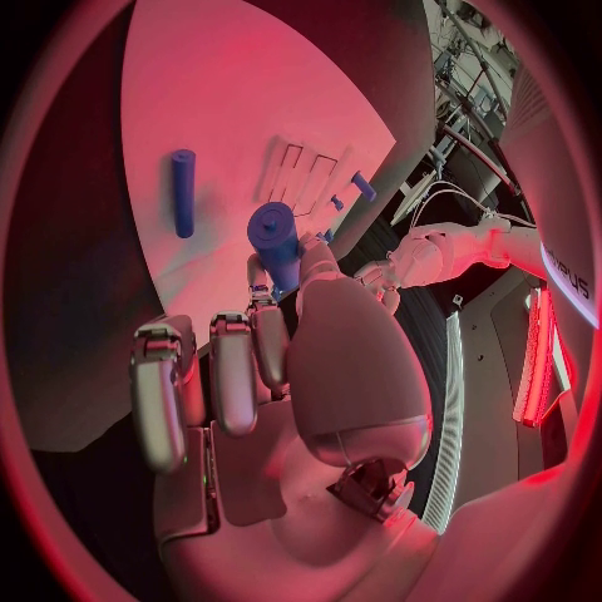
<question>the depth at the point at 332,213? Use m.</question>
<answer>Around 0.297 m.</answer>
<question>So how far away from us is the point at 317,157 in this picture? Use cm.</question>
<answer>Around 13.8 cm.</answer>
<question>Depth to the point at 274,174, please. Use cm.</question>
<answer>Around 13.7 cm.</answer>
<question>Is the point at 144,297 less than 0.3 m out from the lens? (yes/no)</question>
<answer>Yes.</answer>
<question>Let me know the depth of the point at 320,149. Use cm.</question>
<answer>Around 15.7 cm.</answer>
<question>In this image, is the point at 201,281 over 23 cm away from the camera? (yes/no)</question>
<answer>No.</answer>
